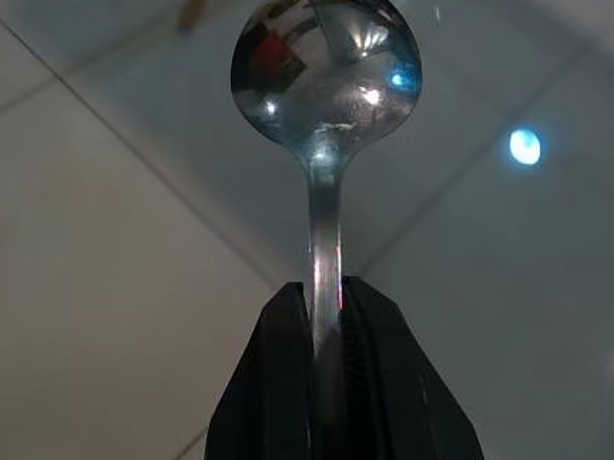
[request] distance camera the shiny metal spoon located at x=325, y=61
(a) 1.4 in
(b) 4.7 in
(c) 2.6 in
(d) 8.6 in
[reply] (b)
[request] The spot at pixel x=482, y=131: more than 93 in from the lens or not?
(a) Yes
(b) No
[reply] (b)
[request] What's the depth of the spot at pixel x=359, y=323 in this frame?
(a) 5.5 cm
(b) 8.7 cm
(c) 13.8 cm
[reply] (b)
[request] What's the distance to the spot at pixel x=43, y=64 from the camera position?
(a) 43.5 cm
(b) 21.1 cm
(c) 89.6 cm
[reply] (c)
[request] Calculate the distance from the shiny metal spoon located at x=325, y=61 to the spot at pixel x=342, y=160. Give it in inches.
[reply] 0.8 in
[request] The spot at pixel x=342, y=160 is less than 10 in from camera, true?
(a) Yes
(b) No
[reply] (a)
